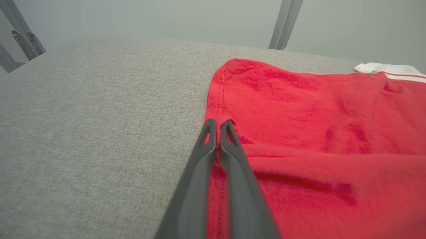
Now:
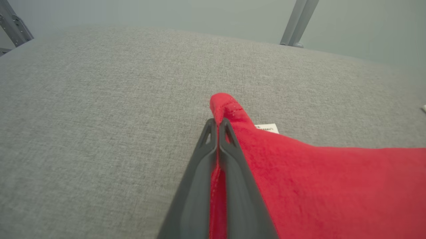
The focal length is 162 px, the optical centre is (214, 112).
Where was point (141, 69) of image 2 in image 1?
[142, 66]
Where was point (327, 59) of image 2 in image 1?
[297, 56]
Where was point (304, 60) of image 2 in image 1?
[275, 58]
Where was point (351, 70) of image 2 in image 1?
[315, 64]
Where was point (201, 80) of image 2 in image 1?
[188, 73]
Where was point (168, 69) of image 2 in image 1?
[163, 66]
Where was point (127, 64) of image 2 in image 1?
[131, 63]
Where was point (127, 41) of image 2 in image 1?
[131, 47]
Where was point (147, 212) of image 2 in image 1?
[144, 152]
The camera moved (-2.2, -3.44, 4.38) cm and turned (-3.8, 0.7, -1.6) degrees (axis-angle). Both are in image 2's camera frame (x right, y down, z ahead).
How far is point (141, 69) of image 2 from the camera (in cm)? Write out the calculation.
Same point in image 1: (142, 66)
Lens distortion: small
With the camera's turn undone = (142, 66) rotated by (3.8, -0.7, 1.6) degrees = (140, 52)
Parallax in y = 52 − 69 = -17 px
Pixels from centre = 52 − 112 = -60 px
Depth = (focal length × move down − pixels from centre × move ahead) ÷ parallax = (162 × (-3.44) − (-60) × 4.38) ÷ (-17) = (-557.28 − (-262.8)) ÷ (-17) = -294.48 ÷ (-17) = 17.3 cm
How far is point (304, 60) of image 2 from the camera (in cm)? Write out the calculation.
Same point in image 1: (275, 58)
Lens distortion: small
With the camera's turn undone = (275, 58) rotated by (3.8, -0.7, 1.6) degrees = (276, 48)
Parallax in x = 276 − 304 = -28 px
Pixels from centre = 276 − 214 = 62 px
Depth = (focal length × move right − pixels from centre × move ahead) ÷ parallax = (162 × (-2.2) − 62 × 4.38) ÷ (-28) = (-356.4 − 271.56) ÷ (-28) = -627.96 ÷ (-28) = 22.4 cm
